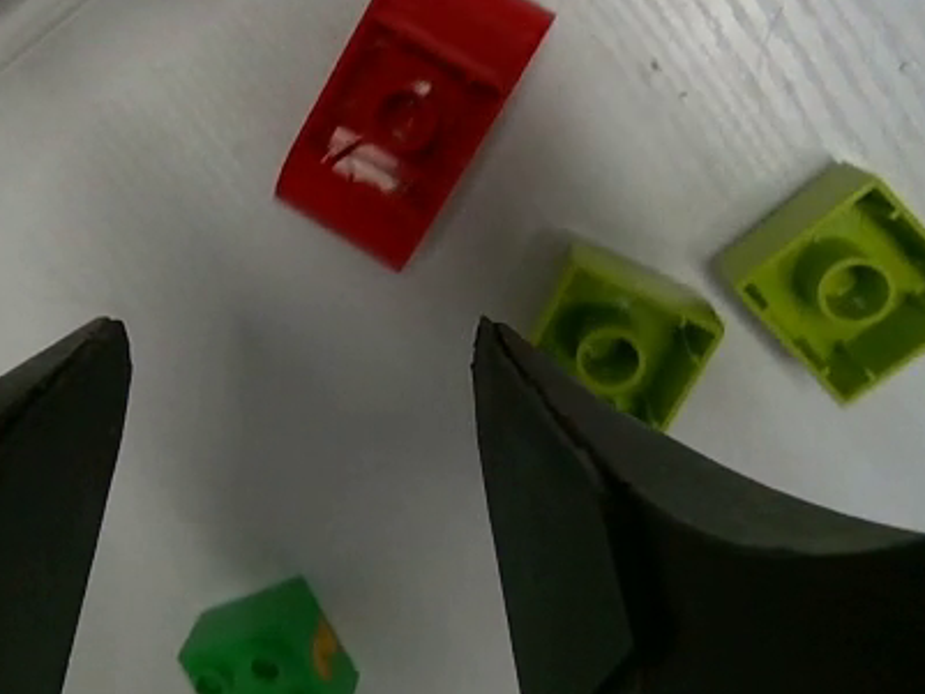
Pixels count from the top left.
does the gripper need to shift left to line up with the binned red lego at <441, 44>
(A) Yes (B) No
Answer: B
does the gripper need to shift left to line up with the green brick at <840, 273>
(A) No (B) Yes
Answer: A
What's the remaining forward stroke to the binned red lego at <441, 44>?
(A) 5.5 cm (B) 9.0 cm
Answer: A
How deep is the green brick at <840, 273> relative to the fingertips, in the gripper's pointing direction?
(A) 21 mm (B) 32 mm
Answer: A
